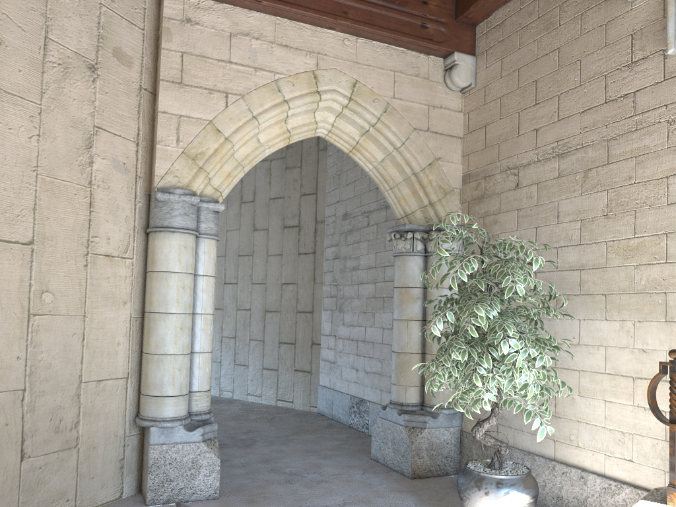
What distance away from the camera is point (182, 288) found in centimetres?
333

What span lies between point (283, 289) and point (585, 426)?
4257mm

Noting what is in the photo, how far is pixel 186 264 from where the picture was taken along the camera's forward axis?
3349mm

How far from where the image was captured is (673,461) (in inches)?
91.1

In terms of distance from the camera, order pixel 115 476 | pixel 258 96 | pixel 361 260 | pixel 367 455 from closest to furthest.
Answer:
1. pixel 115 476
2. pixel 258 96
3. pixel 367 455
4. pixel 361 260

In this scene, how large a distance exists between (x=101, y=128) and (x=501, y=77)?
2523 mm

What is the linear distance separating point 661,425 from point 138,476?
2801 millimetres

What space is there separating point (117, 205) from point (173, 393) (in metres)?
1.09

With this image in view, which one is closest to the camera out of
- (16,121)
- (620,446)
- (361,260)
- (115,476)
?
(16,121)

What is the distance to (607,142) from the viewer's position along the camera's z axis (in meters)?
3.07

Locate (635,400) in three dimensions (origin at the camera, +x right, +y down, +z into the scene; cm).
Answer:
(144, 58, 284)

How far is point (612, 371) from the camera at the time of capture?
297 centimetres

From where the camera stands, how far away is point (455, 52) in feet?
13.3

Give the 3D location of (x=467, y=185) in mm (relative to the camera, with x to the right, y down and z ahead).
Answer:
(919, -676, 4163)

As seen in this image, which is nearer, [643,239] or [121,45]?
[643,239]

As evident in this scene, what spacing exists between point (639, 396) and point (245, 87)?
9.10 ft

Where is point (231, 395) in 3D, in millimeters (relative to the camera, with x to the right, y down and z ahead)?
(-1320, 1416, 7242)

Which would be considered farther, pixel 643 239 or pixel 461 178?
pixel 461 178

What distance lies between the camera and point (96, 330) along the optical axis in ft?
10.3

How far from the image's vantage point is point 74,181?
9.82 feet

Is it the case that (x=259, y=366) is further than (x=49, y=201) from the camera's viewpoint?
Yes

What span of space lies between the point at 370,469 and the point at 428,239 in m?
1.67

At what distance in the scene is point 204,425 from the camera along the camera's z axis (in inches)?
137
